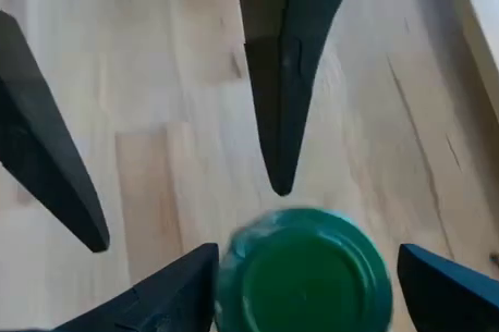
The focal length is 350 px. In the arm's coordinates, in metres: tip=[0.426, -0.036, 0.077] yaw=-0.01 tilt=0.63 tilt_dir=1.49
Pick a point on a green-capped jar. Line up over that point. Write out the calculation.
Green-capped jar: pixel (303, 296)
Going straight down, the gripper lands at: (312, 256)
Gap right in the image ≈ -0.006 m
Gap up in the image ≈ -0.011 m
Image right, in the arm's axes = (cos(yaw), sin(yaw)) = (cos(-0.01), sin(-0.01)) = (1.000, -0.010)
Image up, in the arm's axes = (-sin(yaw), cos(yaw)) = (0.010, 1.000)
Move = gap right × image right + gap up × image up = -0.006 × (1.000, -0.010) + (-0.011) × (0.010, 1.000) = (-0.006, -0.011) m
Target = tip + move = (0.426, -0.036) + (-0.006, -0.011) = (0.420, -0.047) m
Distance to move = √((-0.006)² + (-0.011)²) = 0.013 m
Lined up already (within 0.02 m)? 0.013 < 0.02, so yes
